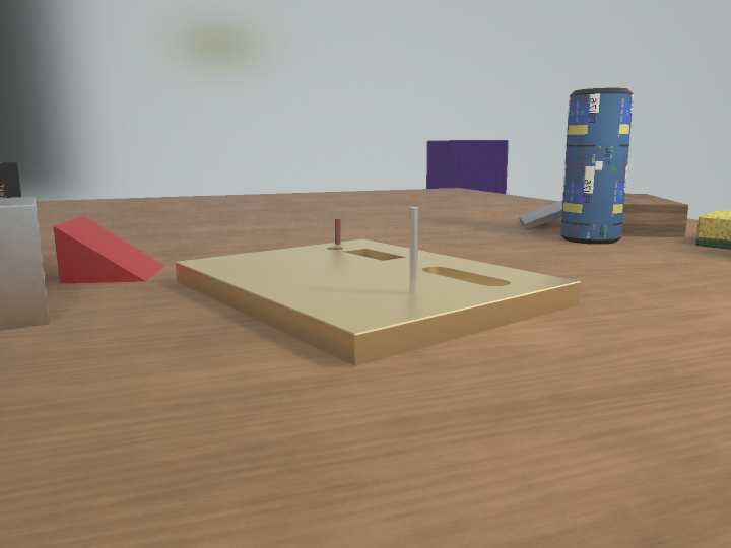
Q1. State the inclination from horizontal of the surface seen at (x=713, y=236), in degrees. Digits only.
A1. 87

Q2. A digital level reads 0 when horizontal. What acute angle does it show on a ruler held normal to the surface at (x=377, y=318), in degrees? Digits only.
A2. 90

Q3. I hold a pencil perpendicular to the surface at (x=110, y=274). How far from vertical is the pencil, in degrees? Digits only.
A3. 90

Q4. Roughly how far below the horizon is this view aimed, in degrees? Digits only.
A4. 12

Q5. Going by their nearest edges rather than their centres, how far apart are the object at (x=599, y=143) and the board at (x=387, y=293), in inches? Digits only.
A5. 7

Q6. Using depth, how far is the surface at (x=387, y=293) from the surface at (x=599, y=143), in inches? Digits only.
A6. 12

